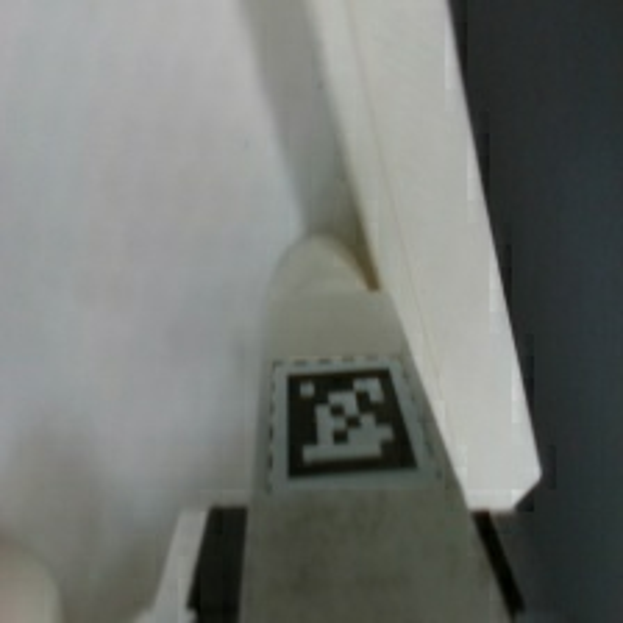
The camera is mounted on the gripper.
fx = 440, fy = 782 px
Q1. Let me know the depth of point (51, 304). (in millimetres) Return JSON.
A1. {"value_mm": 129}

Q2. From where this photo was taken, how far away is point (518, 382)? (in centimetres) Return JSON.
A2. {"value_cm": 11.9}

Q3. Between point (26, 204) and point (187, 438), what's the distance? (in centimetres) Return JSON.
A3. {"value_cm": 5.9}

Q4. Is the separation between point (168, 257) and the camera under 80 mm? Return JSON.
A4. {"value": false}

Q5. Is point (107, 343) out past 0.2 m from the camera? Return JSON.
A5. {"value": false}

